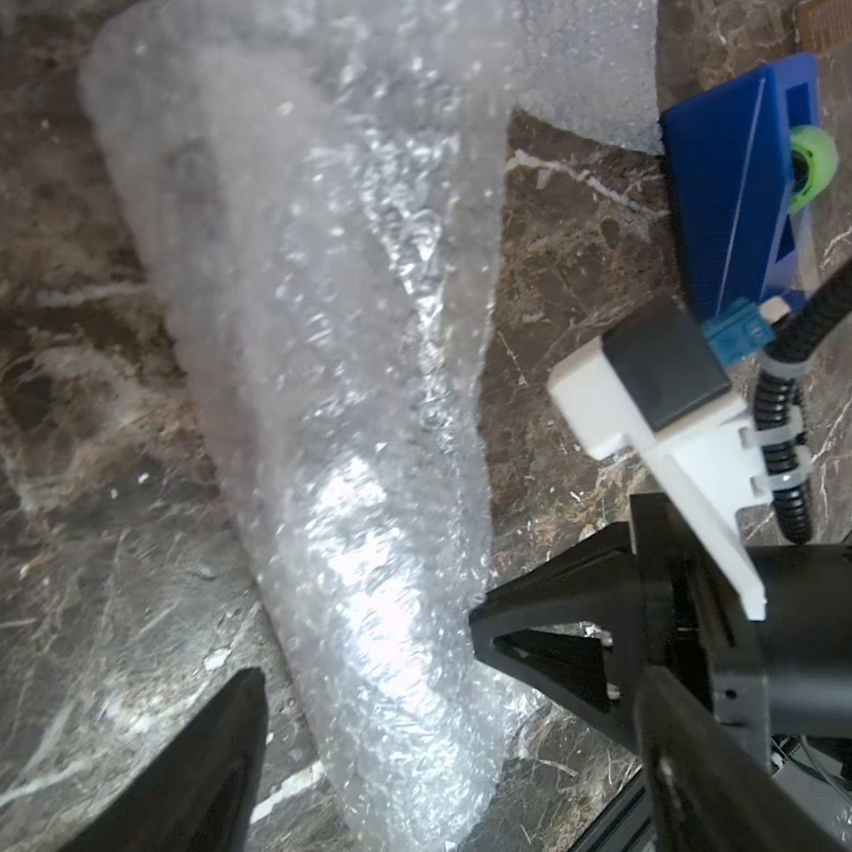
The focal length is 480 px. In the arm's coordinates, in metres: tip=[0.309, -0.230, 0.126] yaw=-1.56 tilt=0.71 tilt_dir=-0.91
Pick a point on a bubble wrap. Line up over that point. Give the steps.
Bubble wrap: pixel (586, 42)
Going straight down, the gripper lands at: (285, 544)
Offset right in the picture ≈ 0.166 m
Offset up in the picture ≈ 0.235 m
Picture right, in the arm's axes = (cos(yaw), sin(yaw)) = (cos(-1.56), sin(-1.56)) = (0.011, -1.000)
Picture up, in the arm's axes = (-sin(yaw), cos(yaw)) = (1.000, 0.011)
Move = offset right × picture right + offset up × picture up = 0.166 × (0.011, -1.000) + 0.235 × (1.000, 0.011) = (0.237, -0.163) m
New position = tip + move = (0.309, -0.230) + (0.237, -0.163) = (0.546, -0.393) m
Length of the move = √(0.237² + (-0.163)²) = 0.288 m
Already lined up (within 0.02 m)? 0.288 ≥ 0.02, so no
